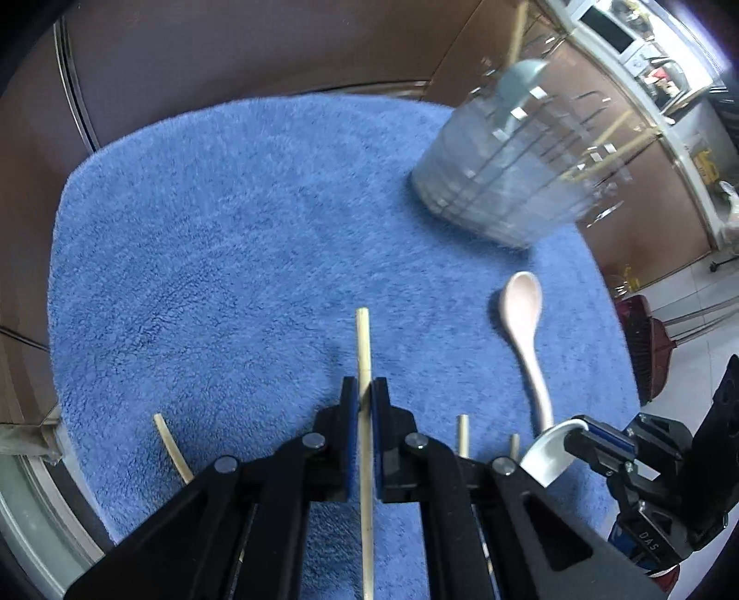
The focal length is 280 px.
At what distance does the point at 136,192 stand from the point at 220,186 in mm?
69

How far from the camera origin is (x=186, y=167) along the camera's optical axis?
0.157 m

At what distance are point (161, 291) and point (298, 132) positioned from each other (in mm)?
163

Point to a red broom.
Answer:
(647, 351)

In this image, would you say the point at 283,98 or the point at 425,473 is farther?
the point at 283,98

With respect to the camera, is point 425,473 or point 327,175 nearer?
point 425,473

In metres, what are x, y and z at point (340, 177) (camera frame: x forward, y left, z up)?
(0.195, 0.019, 0.099)

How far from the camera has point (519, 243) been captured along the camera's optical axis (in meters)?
0.227

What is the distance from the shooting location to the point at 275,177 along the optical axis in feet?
0.582

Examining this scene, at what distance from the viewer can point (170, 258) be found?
139 mm

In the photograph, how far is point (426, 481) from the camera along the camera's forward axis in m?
0.067

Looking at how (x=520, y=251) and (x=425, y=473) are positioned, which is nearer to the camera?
(x=425, y=473)

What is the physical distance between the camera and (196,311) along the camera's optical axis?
13.7 cm

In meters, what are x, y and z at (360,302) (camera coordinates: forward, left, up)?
(0.171, 0.003, 0.005)

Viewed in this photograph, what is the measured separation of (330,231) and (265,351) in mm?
87

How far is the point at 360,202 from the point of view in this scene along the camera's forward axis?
19.3cm

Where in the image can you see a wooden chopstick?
(364, 342)

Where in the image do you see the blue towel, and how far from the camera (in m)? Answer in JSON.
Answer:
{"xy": [231, 231], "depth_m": 0.157}

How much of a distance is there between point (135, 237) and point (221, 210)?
6.3cm

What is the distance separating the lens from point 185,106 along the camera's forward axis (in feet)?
0.596
